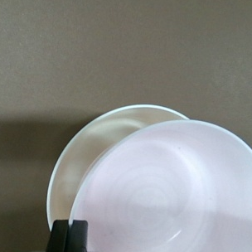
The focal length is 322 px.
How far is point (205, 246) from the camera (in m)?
0.192
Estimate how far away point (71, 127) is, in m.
0.225
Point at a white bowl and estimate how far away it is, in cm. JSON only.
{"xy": [87, 156], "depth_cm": 22.7}
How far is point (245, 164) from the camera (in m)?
0.171
